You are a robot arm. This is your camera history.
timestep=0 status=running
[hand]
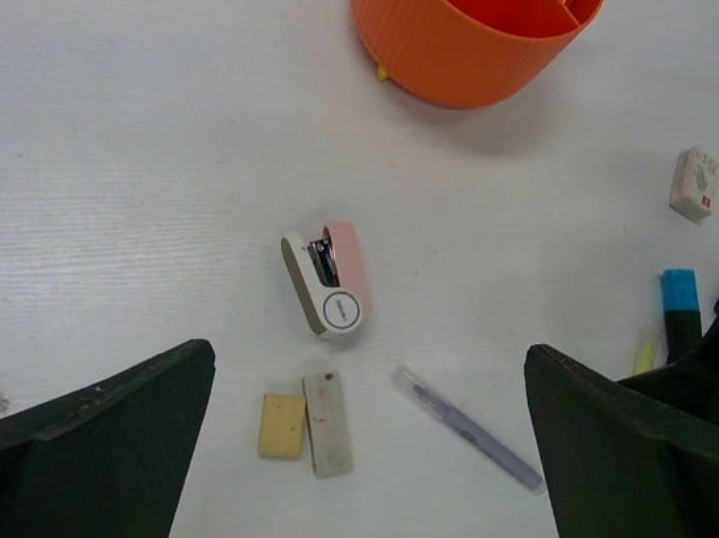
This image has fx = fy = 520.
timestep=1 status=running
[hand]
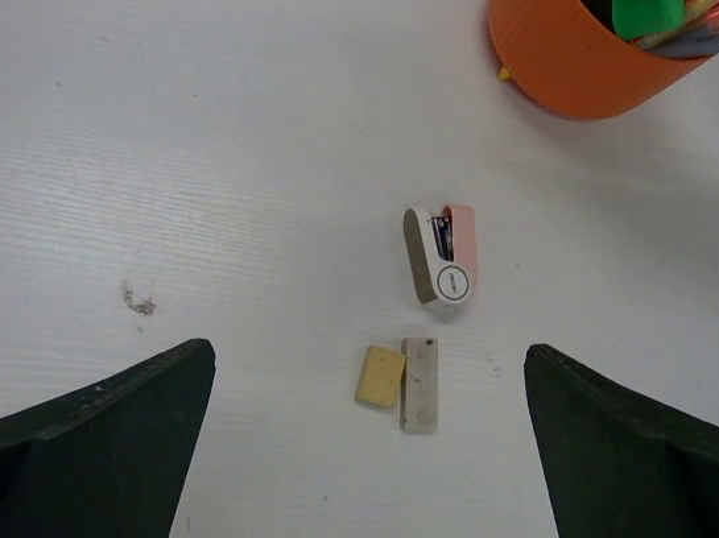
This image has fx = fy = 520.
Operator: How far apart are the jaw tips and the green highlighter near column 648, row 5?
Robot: 25.1 centimetres
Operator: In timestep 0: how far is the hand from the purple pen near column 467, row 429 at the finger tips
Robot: 18.4 centimetres
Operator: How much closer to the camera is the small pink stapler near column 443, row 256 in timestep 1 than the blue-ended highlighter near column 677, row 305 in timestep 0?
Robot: 7.1 centimetres
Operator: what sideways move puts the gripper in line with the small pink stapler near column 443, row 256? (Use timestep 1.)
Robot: Right by 4.0 centimetres
